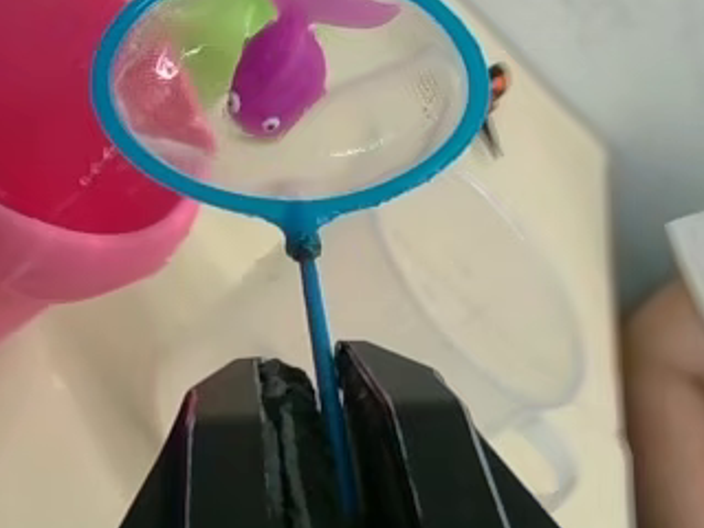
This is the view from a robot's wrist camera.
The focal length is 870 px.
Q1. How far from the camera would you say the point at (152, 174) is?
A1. Roughly 15.9 centimeters from the viewpoint.

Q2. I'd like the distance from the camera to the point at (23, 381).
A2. 25.0 centimeters.

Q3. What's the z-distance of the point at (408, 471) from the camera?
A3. Looks like 6.7 centimeters.

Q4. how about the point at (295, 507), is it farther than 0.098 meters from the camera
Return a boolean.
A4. false

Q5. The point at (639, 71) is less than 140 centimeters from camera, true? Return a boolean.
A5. true

